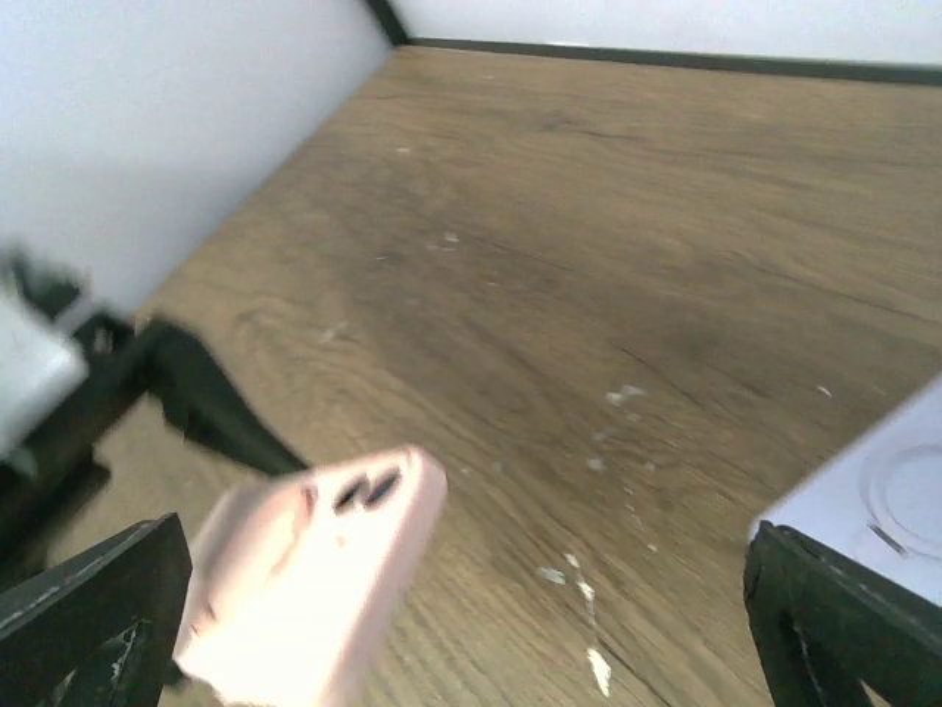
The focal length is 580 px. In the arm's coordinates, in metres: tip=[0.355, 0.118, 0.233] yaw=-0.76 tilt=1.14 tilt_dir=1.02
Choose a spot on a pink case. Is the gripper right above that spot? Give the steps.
Pink case: at (305, 558)
Where the gripper would land: below the picture
Offset right in the picture ~ -0.086 m
Offset up in the picture ~ 0.029 m
Picture right, in the arm's axes = (cos(yaw), sin(yaw)) = (cos(-0.76), sin(-0.76)) = (0.725, -0.689)
Picture up, in the arm's axes = (-sin(yaw), cos(yaw)) = (0.689, 0.725)
Move = offset right * picture right + offset up * picture up = -0.086 * (0.725, -0.689) + 0.029 * (0.689, 0.725) = (-0.042, 0.080) m
Goal = tip + move = (0.355, 0.118) + (-0.042, 0.080) = (0.313, 0.198) m
Distance to move = sqrt((-0.042)**2 + 0.080**2) = 0.090 m
Lined up (within 0.02 m)? 0.090 >= 0.02, so no
